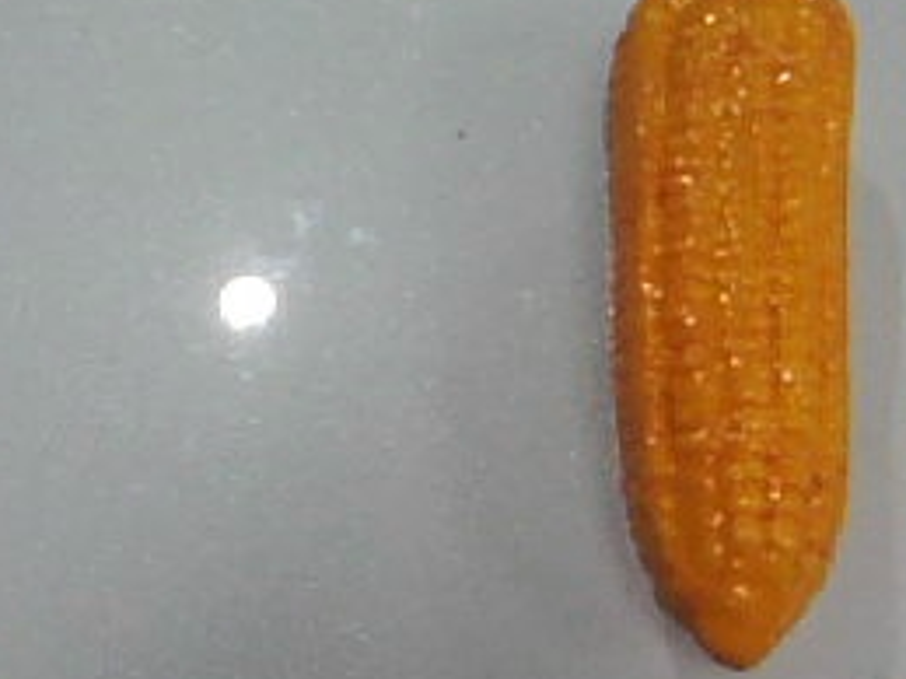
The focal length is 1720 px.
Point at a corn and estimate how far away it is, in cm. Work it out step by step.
Location: (732, 64)
Opposite edges: (613, 309), (844, 309)
Size in the image = 844 − 613 = 231 px
Physical size ≈ 3.9 cm
Distance = focal length × physical size ÷ size in the image = 1720 × 3.9 ÷ 231 = 29.0 cm
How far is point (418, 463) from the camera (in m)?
0.322
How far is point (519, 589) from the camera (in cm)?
30.9
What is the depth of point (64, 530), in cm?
32.2
